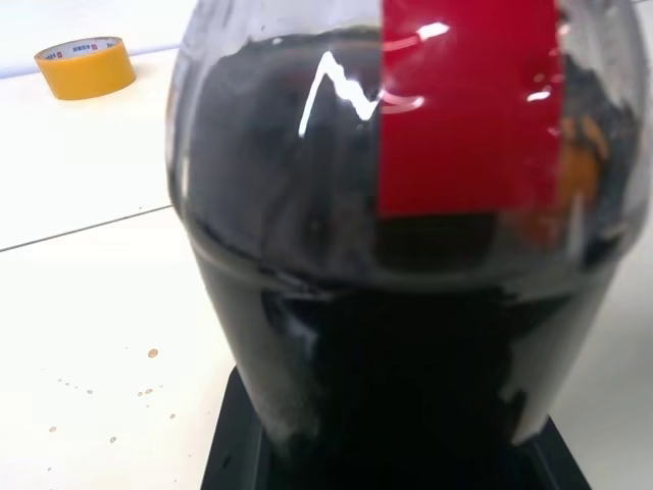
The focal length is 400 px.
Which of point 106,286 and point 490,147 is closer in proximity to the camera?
point 490,147

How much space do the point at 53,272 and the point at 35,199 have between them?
9.3cm

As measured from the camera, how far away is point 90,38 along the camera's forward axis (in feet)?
1.534

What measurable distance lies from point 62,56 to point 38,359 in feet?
1.386

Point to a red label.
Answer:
(469,101)

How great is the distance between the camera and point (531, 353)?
95mm

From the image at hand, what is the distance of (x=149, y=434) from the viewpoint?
0.473 ft

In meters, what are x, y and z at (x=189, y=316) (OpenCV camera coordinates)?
(-0.064, 0.032, 0.185)

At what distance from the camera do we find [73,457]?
0.456 ft

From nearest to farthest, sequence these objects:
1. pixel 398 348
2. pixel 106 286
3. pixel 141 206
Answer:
pixel 398 348 < pixel 106 286 < pixel 141 206

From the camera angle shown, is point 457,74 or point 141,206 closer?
point 457,74

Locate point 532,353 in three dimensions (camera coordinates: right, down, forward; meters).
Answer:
(0.048, 0.025, 0.095)

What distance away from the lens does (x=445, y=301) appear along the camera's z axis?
95 mm

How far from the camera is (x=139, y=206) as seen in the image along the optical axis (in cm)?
26.0

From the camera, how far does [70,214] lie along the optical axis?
0.258m

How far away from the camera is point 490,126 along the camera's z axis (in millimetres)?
129

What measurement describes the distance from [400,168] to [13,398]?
0.567 ft

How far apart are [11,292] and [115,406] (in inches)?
4.16
